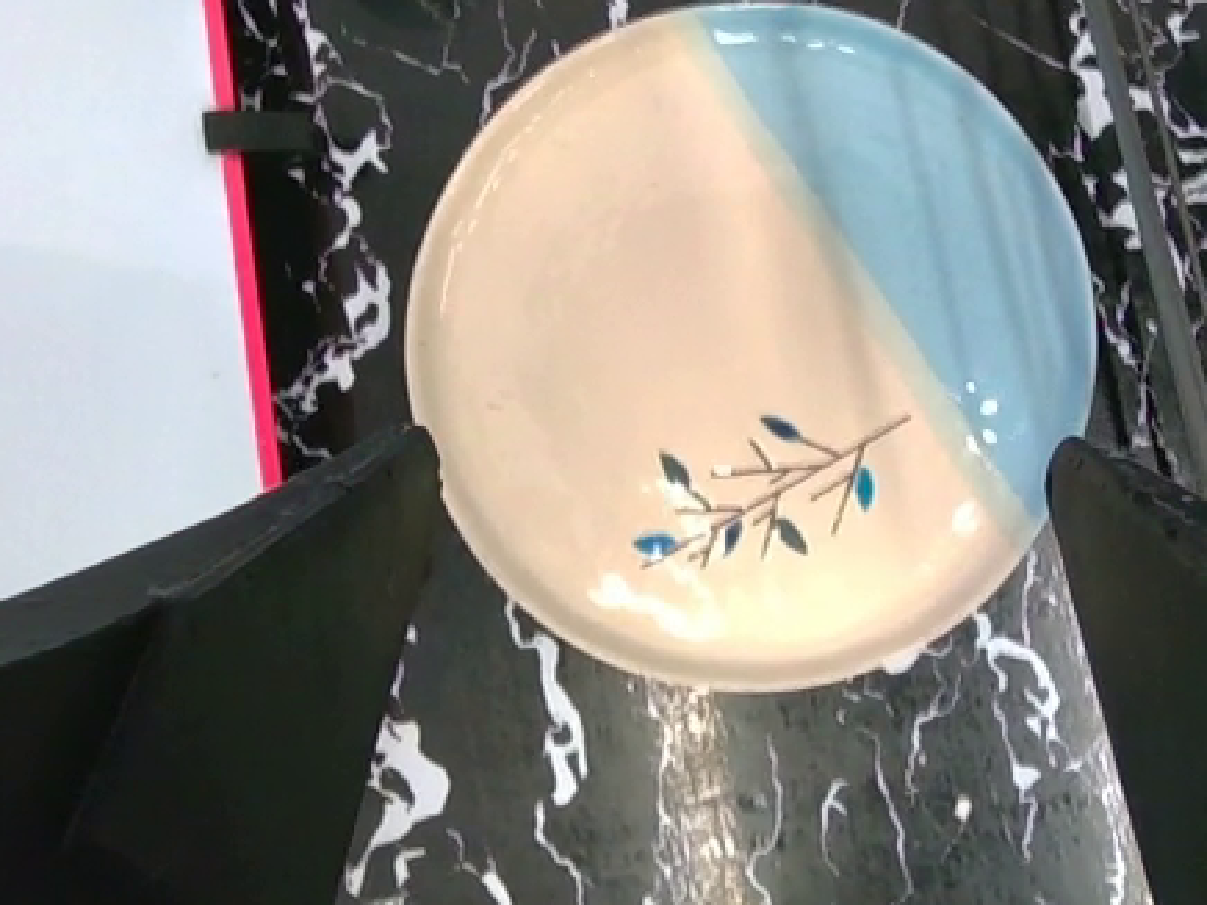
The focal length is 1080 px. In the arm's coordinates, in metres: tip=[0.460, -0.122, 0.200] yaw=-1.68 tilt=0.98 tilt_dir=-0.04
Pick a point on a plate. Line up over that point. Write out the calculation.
Plate: at (757, 327)
Going straight down, the gripper lands at: (807, 456)
Offset right in the picture ≈ -0.015 m
Offset up in the picture ≈ 0.040 m
Picture right, in the arm's axes = (cos(yaw), sin(yaw)) = (cos(-1.68), sin(-1.68)) = (-0.109, -0.994)
Picture up, in the arm's axes = (-sin(yaw), cos(yaw)) = (0.994, -0.109)
Move = offset right · picture right + offset up · picture up = -0.015 · (-0.109, -0.994) + 0.040 · (0.994, -0.109) = (0.041, 0.011) m
Target = tip + move = (0.460, -0.122) + (0.041, 0.011) = (0.501, -0.111) m
Distance to move = √(0.041² + 0.011²) = 0.042 m
Lined up to begin with (within 0.02 m)? 0.042 ≥ 0.02, so no
